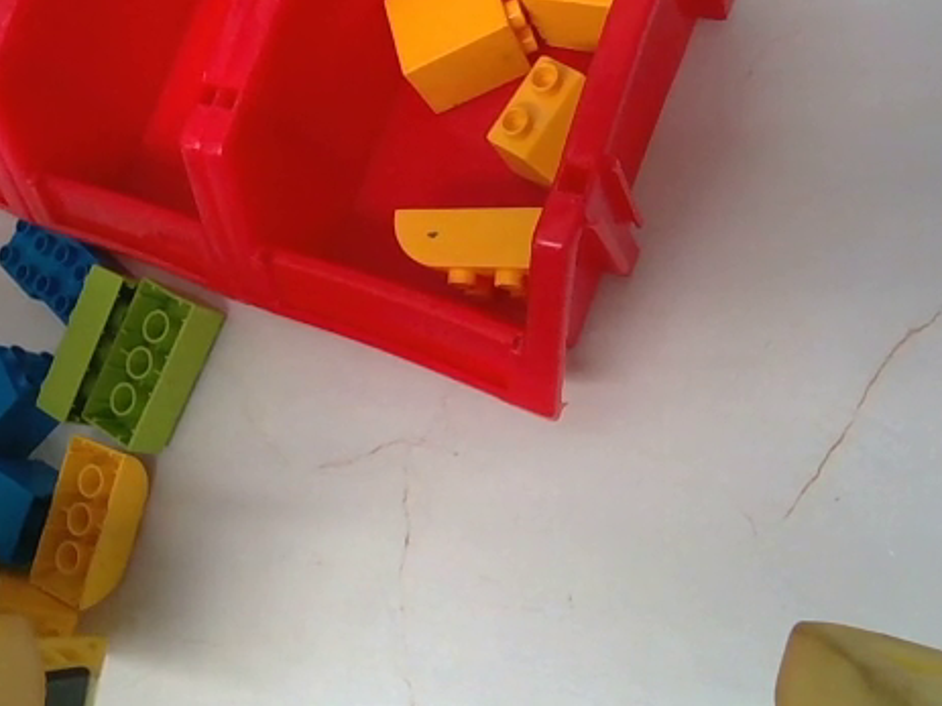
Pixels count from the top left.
Q1. Which one's nearer to the gripper jaws — the yellow-orange lego at column 464, row 37 or the red tray at column 155, row 55? Tell me briefly.
A1. The yellow-orange lego.

